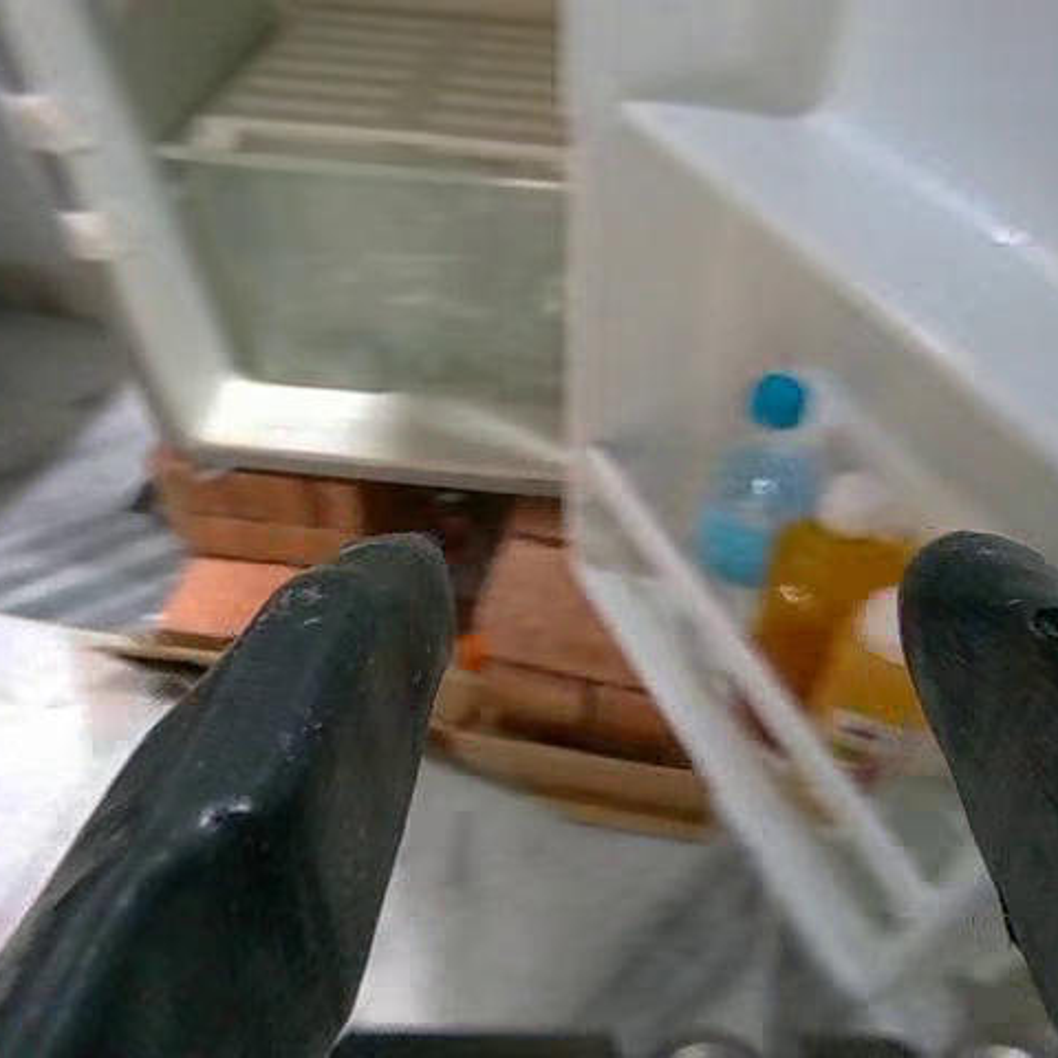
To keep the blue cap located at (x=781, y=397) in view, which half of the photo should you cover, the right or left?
Left
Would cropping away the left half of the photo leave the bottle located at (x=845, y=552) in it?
Yes
